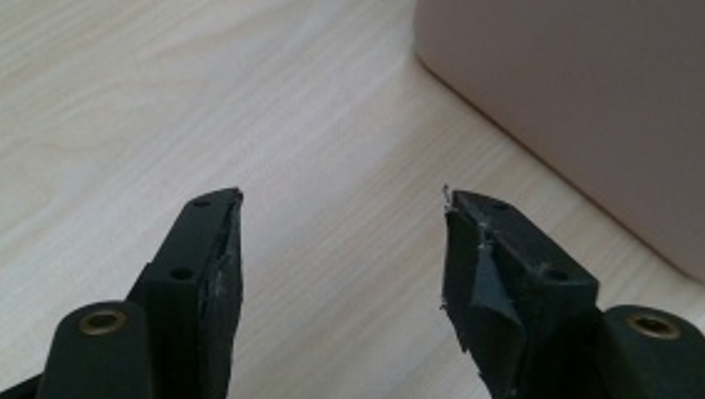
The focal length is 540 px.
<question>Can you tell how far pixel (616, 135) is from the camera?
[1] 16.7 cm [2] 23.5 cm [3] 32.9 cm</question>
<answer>[1] 16.7 cm</answer>
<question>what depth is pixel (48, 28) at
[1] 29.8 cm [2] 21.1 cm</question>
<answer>[2] 21.1 cm</answer>
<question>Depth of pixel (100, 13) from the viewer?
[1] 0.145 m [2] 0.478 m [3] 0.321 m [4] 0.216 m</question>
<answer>[4] 0.216 m</answer>
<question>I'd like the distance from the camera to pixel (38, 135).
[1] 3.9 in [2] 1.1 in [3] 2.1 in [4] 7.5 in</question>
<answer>[4] 7.5 in</answer>
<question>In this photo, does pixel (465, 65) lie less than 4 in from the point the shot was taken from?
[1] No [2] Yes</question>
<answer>[1] No</answer>
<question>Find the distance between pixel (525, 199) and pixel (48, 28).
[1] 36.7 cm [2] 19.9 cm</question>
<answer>[2] 19.9 cm</answer>
